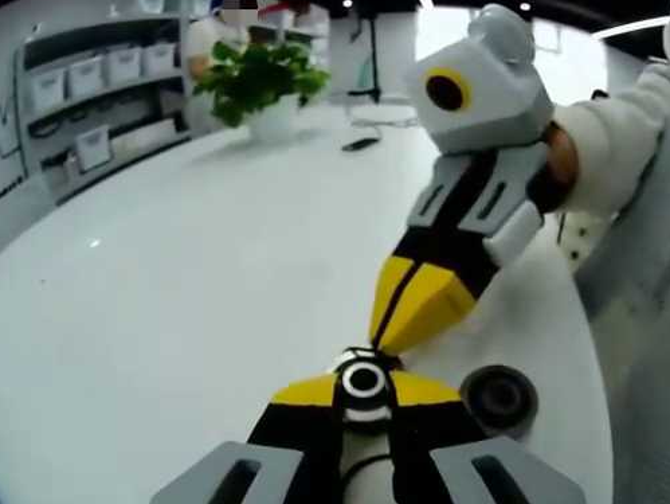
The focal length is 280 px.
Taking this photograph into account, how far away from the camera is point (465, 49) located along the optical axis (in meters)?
0.105

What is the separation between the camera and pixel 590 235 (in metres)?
1.457

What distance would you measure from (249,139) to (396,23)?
4.961 m

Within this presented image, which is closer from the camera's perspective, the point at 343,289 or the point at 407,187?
the point at 343,289

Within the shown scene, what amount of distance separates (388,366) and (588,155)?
183 mm

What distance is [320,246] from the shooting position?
0.259 m

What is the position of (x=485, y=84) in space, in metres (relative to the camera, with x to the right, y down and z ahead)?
(0.073, -0.083, 0.109)

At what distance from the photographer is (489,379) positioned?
0.112 m

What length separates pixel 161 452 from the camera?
10.3 cm

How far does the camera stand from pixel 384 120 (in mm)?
948

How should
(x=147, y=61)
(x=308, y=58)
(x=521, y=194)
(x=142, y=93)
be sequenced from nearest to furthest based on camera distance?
(x=521, y=194)
(x=308, y=58)
(x=147, y=61)
(x=142, y=93)

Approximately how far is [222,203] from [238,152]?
0.361 meters

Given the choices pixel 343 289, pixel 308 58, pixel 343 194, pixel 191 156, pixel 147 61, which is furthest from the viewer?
pixel 147 61

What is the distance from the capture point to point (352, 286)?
8.23 inches

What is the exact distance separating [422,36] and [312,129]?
474.1 cm

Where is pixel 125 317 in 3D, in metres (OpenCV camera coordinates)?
(-0.179, 0.056, 0.190)

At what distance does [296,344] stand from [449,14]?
221.35 inches

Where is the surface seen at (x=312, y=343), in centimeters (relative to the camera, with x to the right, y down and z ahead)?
(-1.4, 5.6, 16.8)

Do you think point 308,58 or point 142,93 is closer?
point 308,58

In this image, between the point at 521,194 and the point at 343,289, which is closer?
the point at 521,194

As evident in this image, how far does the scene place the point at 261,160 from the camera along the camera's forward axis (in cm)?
56.0

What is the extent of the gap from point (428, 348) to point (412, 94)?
15.1 cm

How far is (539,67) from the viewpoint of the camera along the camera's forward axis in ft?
10.426
